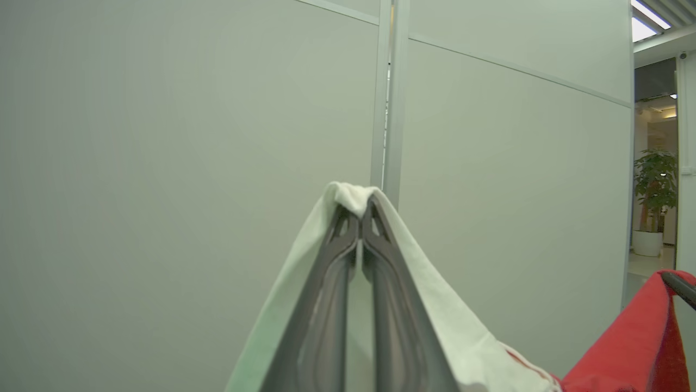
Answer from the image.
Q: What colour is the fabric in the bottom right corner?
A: The fabric in the bottom right corner is red.
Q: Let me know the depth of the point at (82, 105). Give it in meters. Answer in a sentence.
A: The point at (82, 105) appears at a camera distance of 0.404m.
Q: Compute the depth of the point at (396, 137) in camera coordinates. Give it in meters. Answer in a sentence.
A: Seen from the camera, the point at (396, 137) lies at a depth of 0.612m.
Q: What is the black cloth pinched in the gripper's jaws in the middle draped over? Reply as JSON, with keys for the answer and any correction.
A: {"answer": "the tips of the gripper's jaws", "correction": "the cloth there is white, not black"}
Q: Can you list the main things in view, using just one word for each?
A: Gripper, fabric, panels, plant, pot
